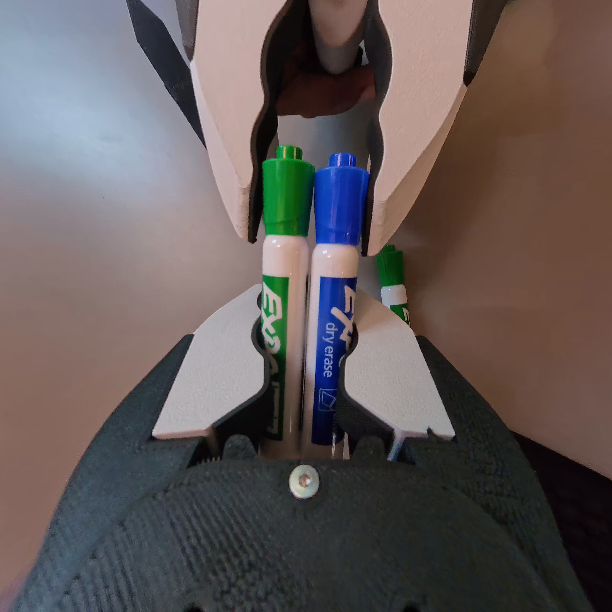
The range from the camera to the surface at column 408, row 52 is 74 mm.
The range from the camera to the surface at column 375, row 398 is 71 mm.
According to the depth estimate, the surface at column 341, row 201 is 80 mm from the camera.
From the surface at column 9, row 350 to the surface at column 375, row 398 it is 292 mm.
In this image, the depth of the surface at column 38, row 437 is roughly 210 mm.
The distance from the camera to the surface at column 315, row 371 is 92 mm.
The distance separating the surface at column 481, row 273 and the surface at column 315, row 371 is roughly 166 mm.
